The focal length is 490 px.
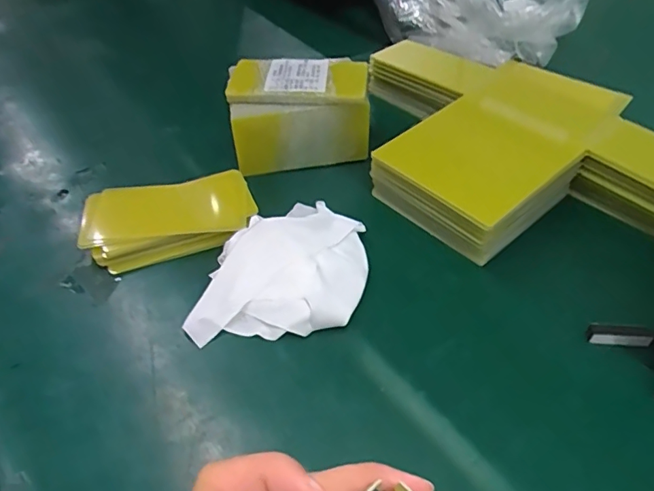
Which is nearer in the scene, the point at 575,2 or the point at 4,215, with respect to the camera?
the point at 4,215

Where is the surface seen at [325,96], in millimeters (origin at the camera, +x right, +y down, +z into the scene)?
(-1, -141, 469)

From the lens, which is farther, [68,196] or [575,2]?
[575,2]

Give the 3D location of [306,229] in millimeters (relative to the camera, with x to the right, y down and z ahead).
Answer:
(-18, -14, 433)

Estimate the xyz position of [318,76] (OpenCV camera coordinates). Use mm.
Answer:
(-8, -166, 485)

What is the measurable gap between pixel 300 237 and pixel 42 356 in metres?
0.216

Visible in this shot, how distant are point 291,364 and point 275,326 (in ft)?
0.107

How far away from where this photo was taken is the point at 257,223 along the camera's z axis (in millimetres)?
430

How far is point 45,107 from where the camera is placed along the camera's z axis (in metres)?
0.646

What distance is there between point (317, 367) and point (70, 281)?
0.227m

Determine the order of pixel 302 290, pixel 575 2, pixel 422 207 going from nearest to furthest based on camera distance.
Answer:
1. pixel 302 290
2. pixel 422 207
3. pixel 575 2

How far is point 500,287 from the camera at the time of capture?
16.30 inches

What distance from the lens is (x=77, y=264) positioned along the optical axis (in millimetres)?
427

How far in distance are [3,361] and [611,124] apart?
56.9cm

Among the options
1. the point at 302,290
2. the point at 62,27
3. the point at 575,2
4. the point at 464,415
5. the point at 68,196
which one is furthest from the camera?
the point at 62,27

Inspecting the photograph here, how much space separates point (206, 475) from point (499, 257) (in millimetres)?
344

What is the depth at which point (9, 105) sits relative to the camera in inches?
23.87

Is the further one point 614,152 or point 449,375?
point 614,152

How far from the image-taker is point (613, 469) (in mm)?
306

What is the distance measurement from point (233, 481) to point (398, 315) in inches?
9.72

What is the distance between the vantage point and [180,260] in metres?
0.433

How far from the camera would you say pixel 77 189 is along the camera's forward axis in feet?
1.647

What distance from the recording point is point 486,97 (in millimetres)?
492
